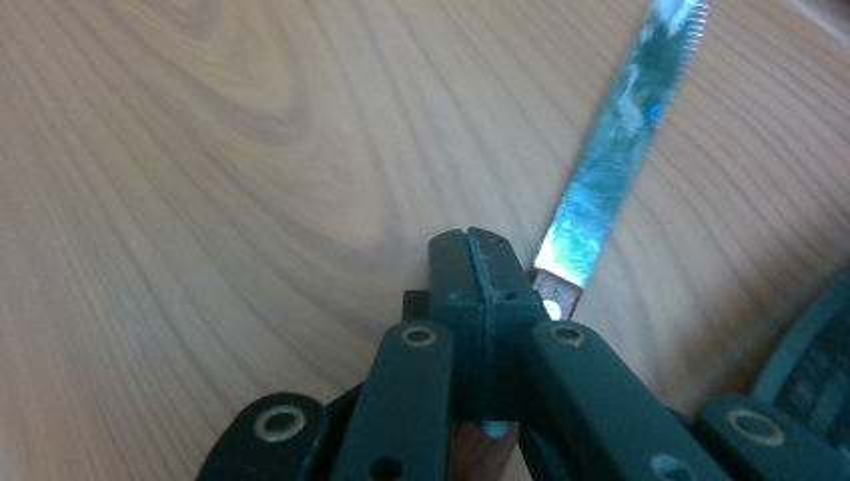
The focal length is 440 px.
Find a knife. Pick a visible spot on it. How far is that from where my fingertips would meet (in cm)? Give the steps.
Where the fingertips would meet: pixel (458, 265), depth ≈ 11.2 cm
Knife: pixel (612, 151), depth ≈ 11.8 cm
Ahead = object depth − fingertip depth = 11.8 − 11.2 = 0.6 cm
Right of the fingertips ≈ 4.2 cm
Down from the fingertips ≈ -3.1 cm
Distance = √(ahead² + right² + down²) = √(0.6² + 4.2² + (-3.1)²) = 5.3 cm
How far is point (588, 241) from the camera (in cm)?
11.4
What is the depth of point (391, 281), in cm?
11.5
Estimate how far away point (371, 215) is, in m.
0.118
